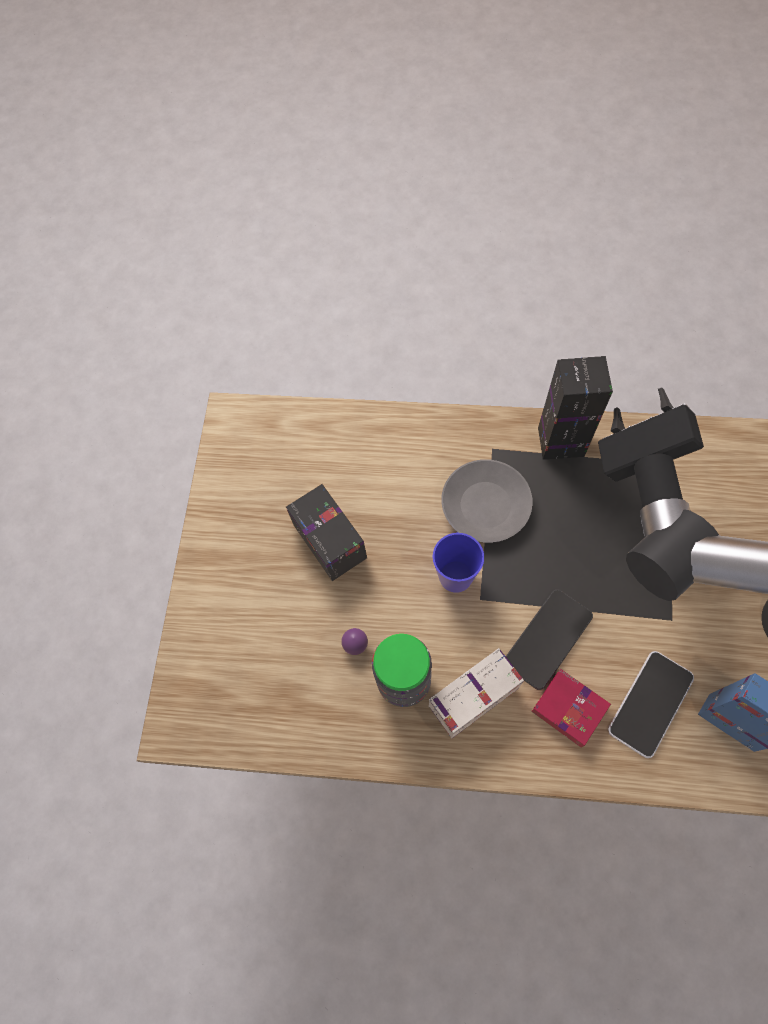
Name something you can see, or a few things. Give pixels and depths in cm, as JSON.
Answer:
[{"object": "box", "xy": [574, 406], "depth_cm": 117.0}, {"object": "jar", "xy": [402, 669], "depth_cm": 105.9}]

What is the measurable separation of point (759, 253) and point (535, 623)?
1954 millimetres

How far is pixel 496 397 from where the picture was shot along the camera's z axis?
2358 mm

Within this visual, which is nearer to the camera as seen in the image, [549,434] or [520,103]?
[549,434]

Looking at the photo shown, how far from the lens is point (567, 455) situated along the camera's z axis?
132.8cm

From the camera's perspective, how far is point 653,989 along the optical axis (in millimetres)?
1737

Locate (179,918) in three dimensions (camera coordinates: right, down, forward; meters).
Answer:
(-0.500, 0.993, 1.840)

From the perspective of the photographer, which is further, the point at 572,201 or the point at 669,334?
the point at 572,201

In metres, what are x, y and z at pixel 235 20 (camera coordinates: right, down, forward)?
(-0.612, -2.024, 3.102)

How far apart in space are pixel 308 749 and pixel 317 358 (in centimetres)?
154.8

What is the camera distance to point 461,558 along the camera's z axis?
125.5 cm

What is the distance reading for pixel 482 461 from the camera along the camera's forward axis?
131.7cm

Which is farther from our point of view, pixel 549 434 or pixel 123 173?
pixel 123 173

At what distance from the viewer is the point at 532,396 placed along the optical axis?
7.721 feet

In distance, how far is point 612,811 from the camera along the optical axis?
1.886m

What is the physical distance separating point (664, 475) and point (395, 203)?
6.434 ft

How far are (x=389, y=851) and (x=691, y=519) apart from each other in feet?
4.146

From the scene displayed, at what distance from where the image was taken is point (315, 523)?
1.220m
